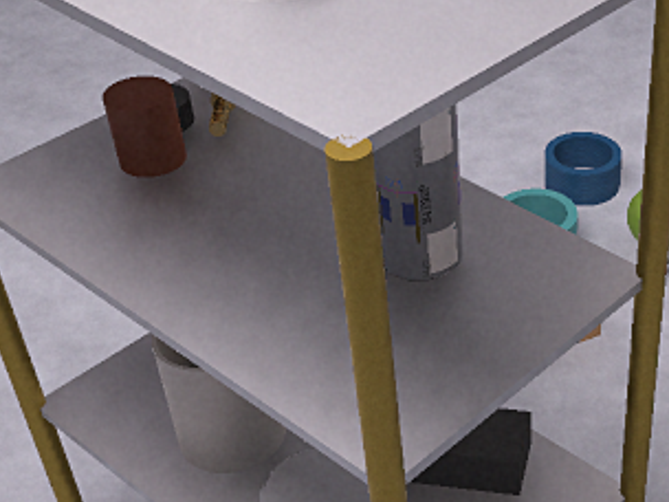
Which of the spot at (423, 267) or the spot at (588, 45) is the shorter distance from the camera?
The spot at (423, 267).
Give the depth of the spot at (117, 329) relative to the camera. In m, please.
About 1.4 m.
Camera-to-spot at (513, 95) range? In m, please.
About 1.7 m.
